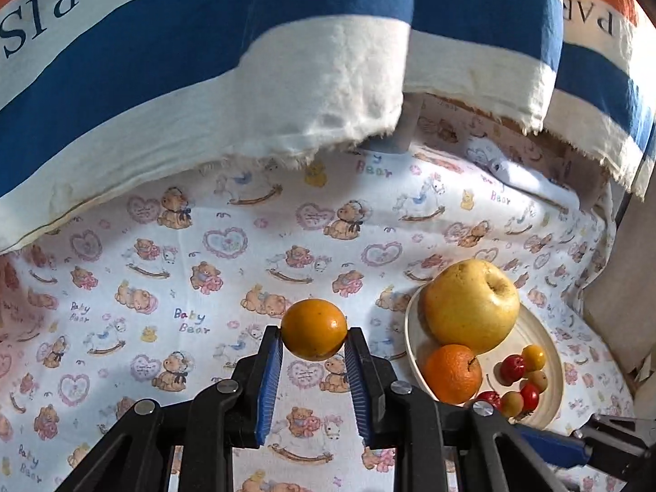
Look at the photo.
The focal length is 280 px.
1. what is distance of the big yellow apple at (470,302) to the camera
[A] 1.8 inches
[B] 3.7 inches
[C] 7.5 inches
C
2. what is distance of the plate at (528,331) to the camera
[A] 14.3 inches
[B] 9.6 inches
B
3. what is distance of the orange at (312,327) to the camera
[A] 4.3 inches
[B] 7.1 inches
A
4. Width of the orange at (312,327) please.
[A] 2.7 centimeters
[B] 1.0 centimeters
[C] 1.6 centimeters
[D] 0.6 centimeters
A
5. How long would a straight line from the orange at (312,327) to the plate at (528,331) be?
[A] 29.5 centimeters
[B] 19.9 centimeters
A
